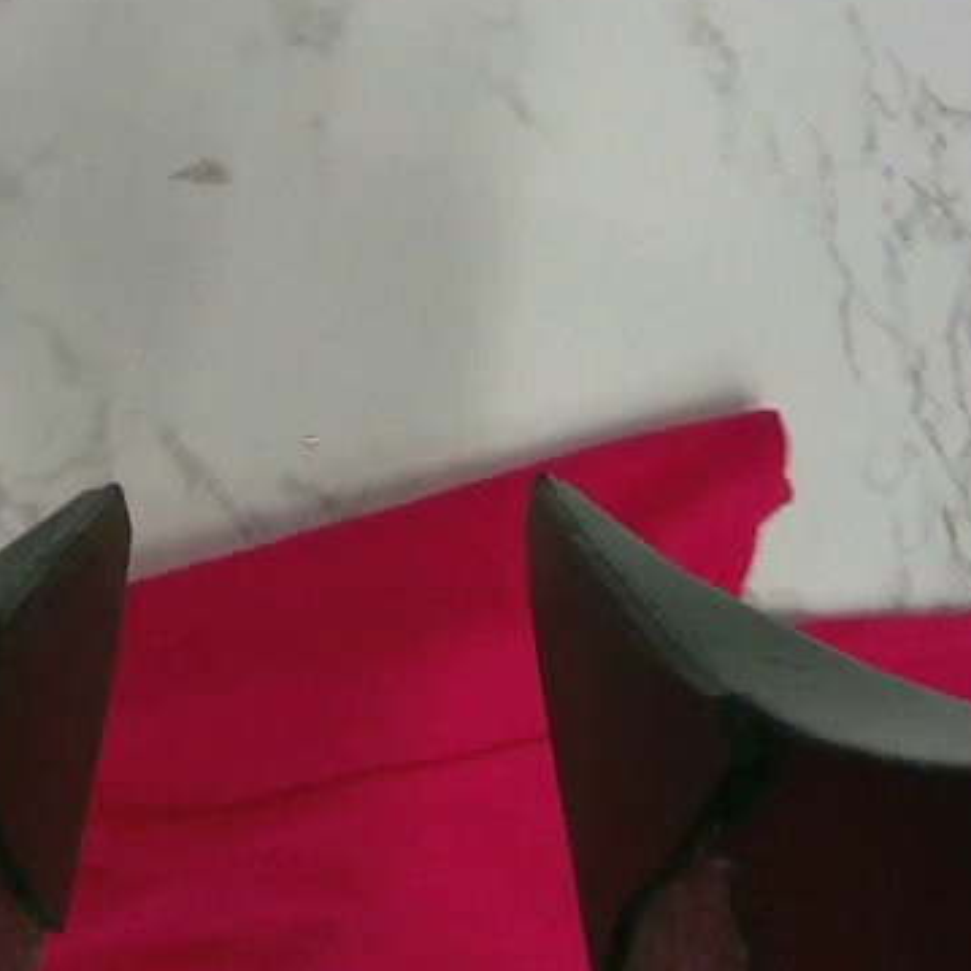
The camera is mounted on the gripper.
How far the fingers are from the crimson cloth at pixel x=328, y=831?

121 mm

